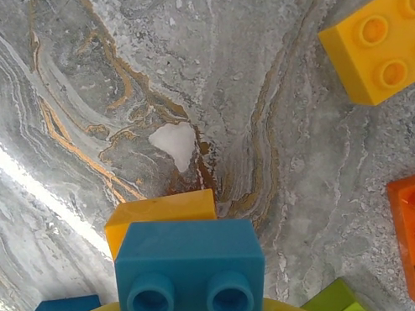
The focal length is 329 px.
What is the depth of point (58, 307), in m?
0.163
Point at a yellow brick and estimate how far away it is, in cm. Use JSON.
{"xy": [388, 44], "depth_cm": 11.0}
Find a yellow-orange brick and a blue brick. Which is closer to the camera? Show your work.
Yellow-orange brick: at (161, 213), depth ≈ 10.0 cm
Blue brick: at (190, 277), depth ≈ 7.2 cm
Comparison: 7.2 < 10.0
Answer: blue brick
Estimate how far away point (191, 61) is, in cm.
13.2
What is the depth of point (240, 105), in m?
0.136
